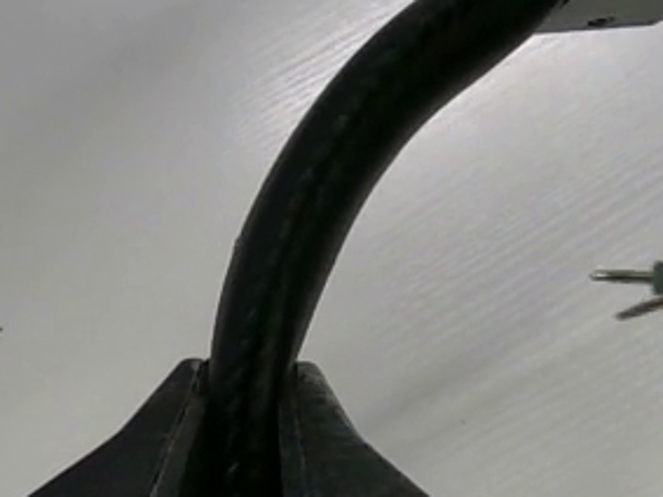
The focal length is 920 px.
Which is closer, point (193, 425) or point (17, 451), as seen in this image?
point (193, 425)

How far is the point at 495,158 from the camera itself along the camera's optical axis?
0.370 meters

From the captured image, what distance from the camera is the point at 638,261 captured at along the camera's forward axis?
36.4 centimetres

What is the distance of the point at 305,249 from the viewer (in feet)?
0.412

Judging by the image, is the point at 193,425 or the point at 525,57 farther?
the point at 525,57

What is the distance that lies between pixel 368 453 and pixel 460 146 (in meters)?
0.279

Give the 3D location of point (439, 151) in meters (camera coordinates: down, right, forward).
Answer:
(-0.039, 0.043, 0.371)

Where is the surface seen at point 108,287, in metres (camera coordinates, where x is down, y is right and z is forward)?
(0.016, -0.090, 0.367)

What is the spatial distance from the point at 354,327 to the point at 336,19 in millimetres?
125

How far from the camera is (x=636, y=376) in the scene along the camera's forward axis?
359 mm

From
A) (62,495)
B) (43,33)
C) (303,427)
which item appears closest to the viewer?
(62,495)

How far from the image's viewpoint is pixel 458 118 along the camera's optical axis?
0.373m

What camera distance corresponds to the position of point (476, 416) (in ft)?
1.176

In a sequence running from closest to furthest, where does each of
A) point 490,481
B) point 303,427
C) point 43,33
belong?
point 303,427 < point 490,481 < point 43,33

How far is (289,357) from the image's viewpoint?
0.410 ft

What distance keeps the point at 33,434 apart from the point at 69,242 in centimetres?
7.9

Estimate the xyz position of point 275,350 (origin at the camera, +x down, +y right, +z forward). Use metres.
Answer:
(0.014, -0.008, 0.123)

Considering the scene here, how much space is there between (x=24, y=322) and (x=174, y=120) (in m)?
0.102

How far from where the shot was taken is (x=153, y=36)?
1.243 feet

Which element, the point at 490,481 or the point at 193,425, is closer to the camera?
the point at 193,425

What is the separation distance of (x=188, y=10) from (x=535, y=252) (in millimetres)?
172

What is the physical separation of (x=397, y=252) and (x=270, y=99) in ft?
0.264

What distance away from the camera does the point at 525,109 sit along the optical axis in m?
0.372
